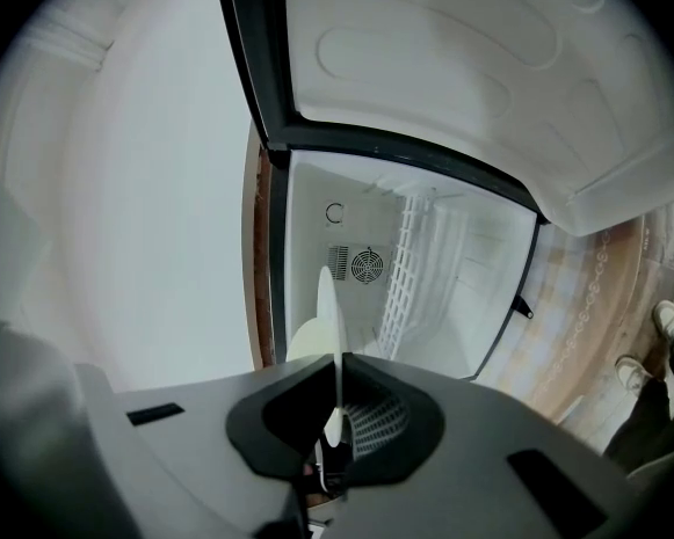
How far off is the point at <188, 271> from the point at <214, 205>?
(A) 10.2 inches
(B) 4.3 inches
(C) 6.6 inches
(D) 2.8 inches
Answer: A
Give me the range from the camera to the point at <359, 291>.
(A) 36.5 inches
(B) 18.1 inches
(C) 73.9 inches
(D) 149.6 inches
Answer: B
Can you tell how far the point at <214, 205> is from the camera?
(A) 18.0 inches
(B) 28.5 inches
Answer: A
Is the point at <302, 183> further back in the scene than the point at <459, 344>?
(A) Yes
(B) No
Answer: B
